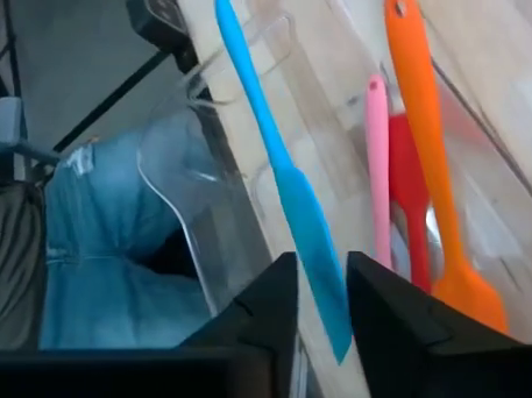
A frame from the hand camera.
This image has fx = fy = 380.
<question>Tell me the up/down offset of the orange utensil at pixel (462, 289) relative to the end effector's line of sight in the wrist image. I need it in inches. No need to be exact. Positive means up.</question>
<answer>-2</answer>
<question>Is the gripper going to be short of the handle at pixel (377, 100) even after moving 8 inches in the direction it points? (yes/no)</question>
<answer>No.</answer>
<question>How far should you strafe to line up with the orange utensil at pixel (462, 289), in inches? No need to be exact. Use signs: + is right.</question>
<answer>3</answer>
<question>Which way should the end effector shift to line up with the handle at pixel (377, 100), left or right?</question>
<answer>right</answer>
